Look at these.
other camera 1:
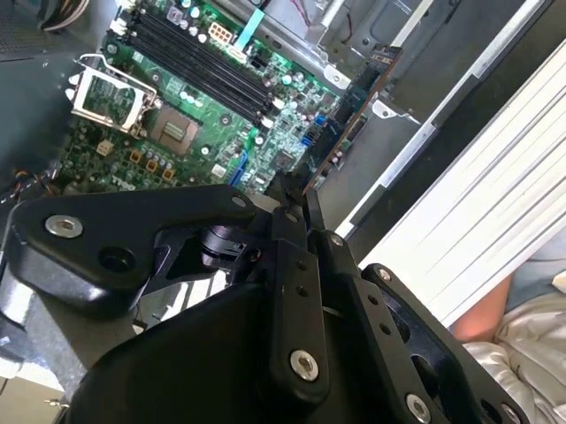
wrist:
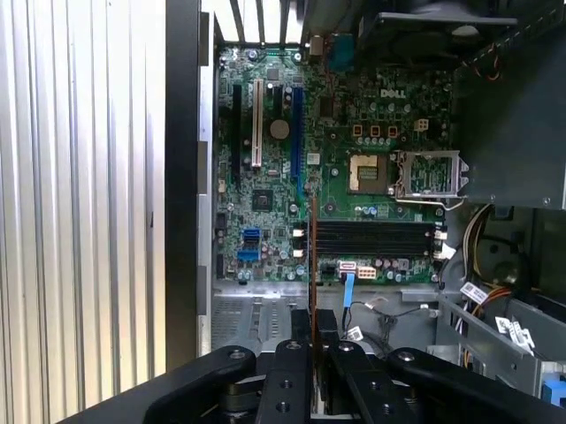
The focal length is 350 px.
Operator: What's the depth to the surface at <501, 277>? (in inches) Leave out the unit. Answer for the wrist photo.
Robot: 15.5
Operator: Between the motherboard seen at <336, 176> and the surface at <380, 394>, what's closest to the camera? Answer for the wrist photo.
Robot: surface at <380, 394>
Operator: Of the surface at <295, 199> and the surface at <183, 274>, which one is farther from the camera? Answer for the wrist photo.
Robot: surface at <295, 199>
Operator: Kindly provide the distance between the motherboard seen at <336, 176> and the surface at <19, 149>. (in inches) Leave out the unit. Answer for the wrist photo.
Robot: 13.4
